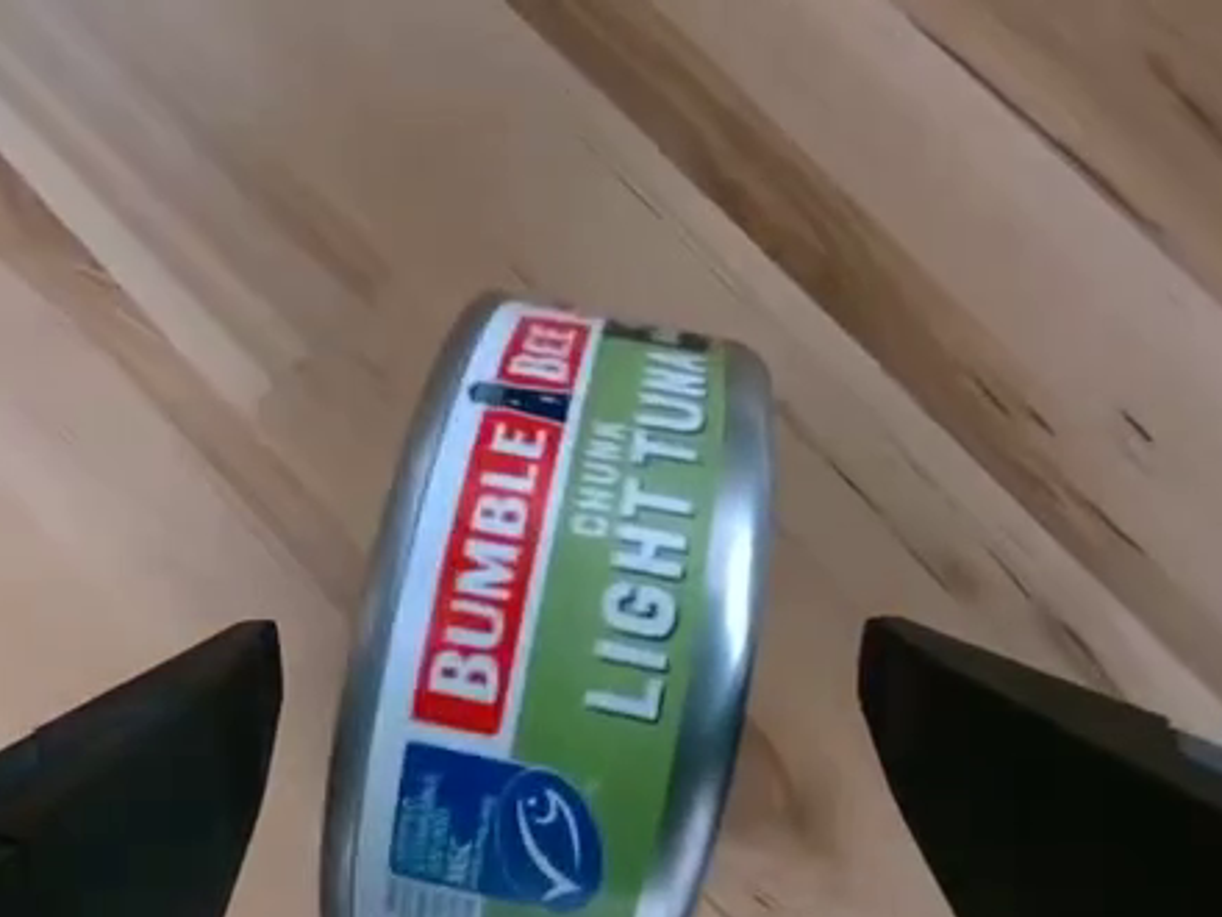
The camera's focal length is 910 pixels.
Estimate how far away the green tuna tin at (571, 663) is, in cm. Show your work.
True size ≈ 3.5 cm
Edge pixels: (358, 622), (745, 697)
Apparent size = √((745 − 358)² + (697 − 622)²) = 394 px
Distance from the camera = focal length × true size ÷ apparent size = 910 × 3.5 ÷ 394 = 8.1 cm
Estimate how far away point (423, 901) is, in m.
0.08
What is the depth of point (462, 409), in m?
0.09
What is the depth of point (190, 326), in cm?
17.1
